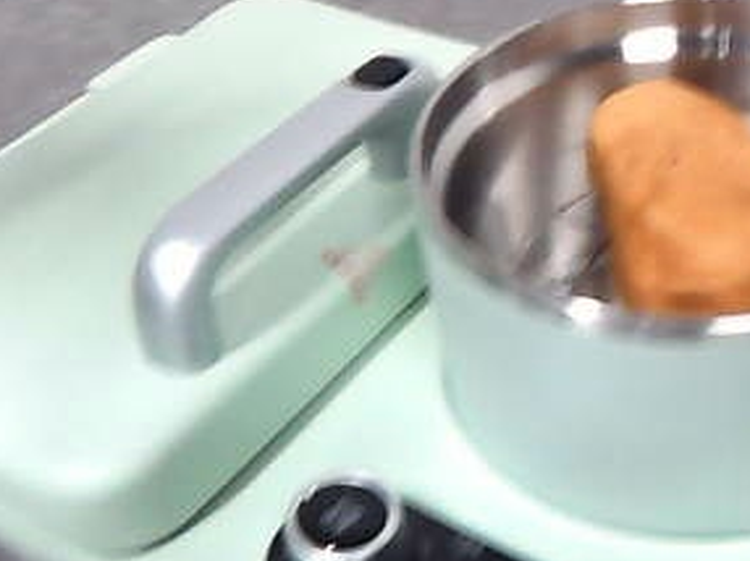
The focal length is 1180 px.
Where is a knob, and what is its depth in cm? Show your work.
Location: (344, 530)
Edges: (286, 555), (408, 525)
Span in the image = √((408 − 286)² + (555 − 525)²) = 126 px
Real span ≈ 3.5 cm
Depth = focal length × real span / span in the image = 1180 × 3.5 / 126 = 32.8 cm
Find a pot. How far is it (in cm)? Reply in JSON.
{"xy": [641, 420], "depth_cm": 30.3}
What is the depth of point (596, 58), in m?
0.371
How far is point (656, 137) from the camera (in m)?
0.334
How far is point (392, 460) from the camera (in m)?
0.368
